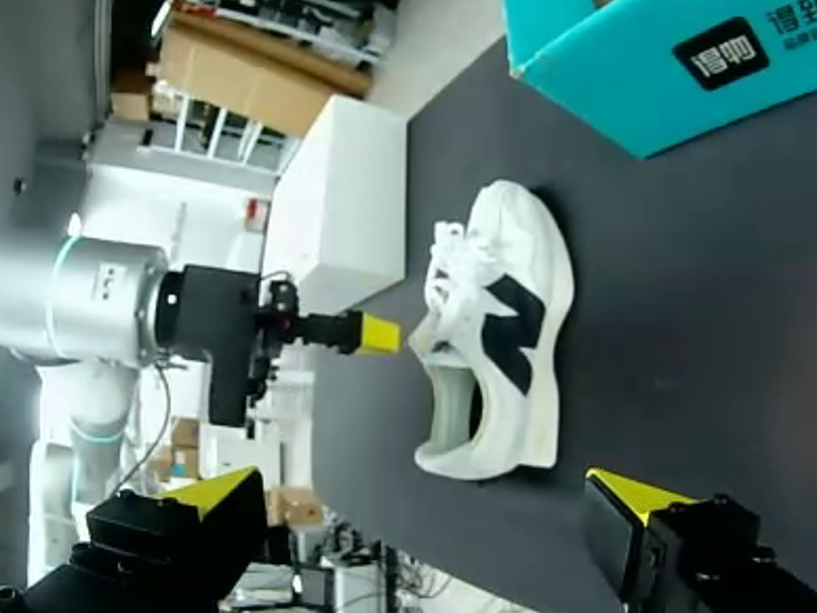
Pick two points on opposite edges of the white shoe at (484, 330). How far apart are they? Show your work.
Real size ≈ 12.1 cm
Edges: (421, 324), (555, 337)
Apparent size = √((555 - 421)² + (337 - 324)²) = 135 px
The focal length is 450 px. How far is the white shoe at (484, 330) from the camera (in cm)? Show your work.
Depth = focal length × real size / apparent size = 450 × 12.1 / 135 = 40.3 cm
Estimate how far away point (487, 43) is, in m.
1.922
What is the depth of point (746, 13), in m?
0.160
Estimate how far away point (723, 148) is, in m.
0.273
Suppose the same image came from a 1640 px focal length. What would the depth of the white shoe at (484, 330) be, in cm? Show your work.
Depth = focal length × real size / apparent size = 1640 × 12.1 / 135 = 147.0 cm
